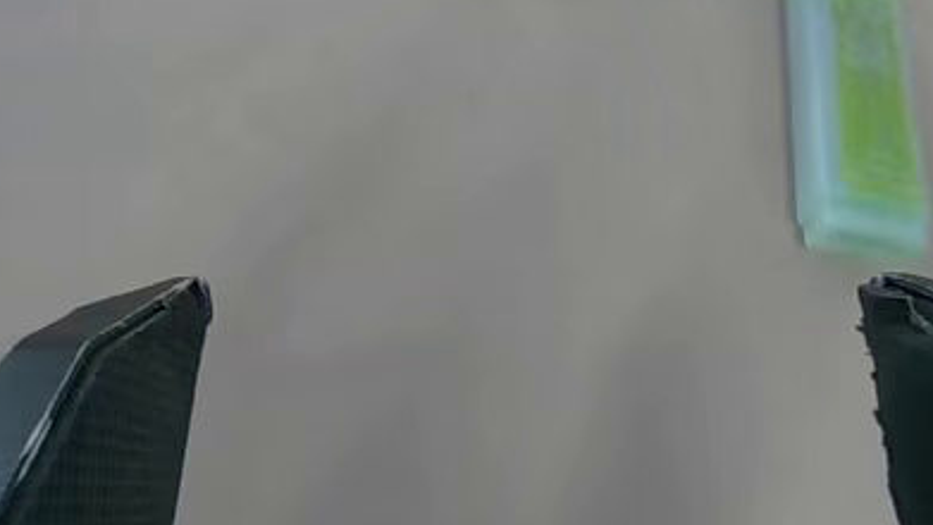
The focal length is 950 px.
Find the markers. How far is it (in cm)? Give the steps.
Pixel: (850, 63)
Opposite edges: (786, 65), (902, 57)
Size in pixels = √((902 − 786)² + (65 − 57)²) = 116 px
Actual size ≈ 2.7 cm
Depth = focal length × actual size / size in pixels = 950 × 2.7 / 116 = 22.1 cm
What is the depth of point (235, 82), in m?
0.185
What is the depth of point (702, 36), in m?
0.222
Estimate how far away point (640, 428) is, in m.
0.156
